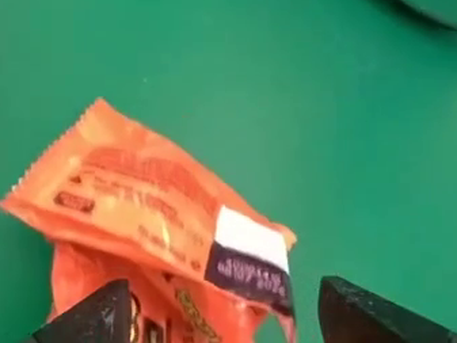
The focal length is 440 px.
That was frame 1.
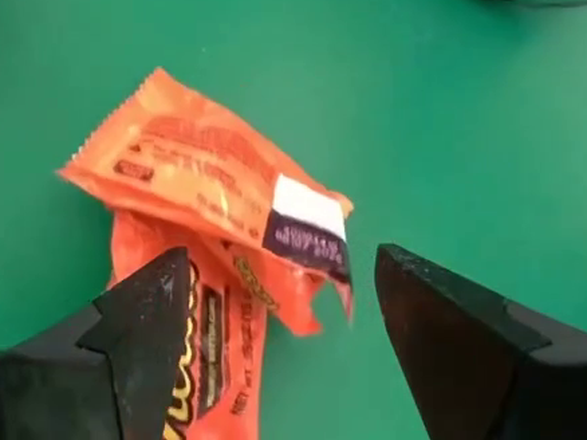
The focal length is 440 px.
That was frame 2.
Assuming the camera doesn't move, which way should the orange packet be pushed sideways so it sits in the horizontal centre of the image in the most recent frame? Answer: Right
